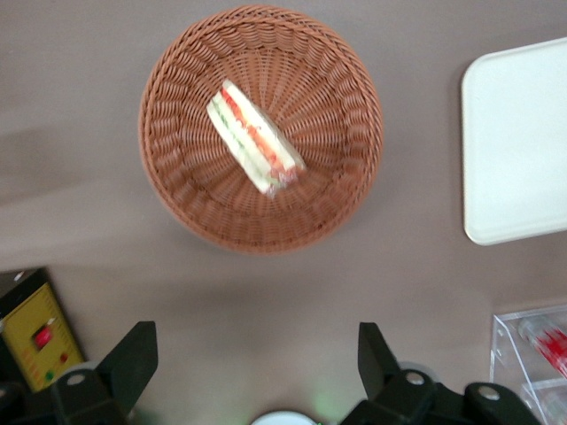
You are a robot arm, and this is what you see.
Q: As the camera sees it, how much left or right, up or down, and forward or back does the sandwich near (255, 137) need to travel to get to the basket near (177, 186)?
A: left: 10.9 cm, down: 4.5 cm, forward: 8.0 cm
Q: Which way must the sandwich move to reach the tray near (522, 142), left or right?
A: right
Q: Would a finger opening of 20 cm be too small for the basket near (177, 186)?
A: yes
